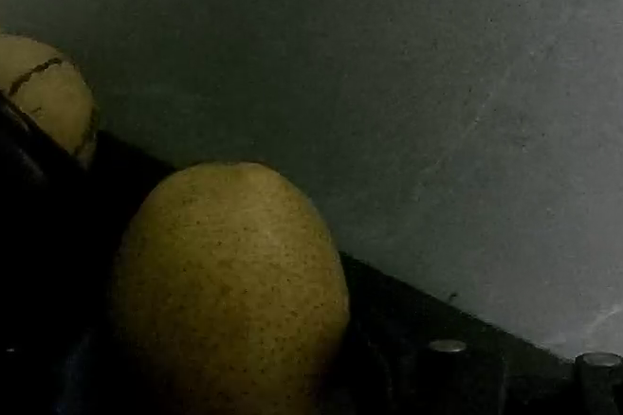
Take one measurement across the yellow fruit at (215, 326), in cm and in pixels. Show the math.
Physical span ≈ 4.2 cm
Endpoints: (145, 372), (335, 249)
Span in pixels = √((335 − 145)² + (372 − 249)²) = 226 px
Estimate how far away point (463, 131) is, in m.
0.200
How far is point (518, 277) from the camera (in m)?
0.213
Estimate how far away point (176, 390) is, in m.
0.121
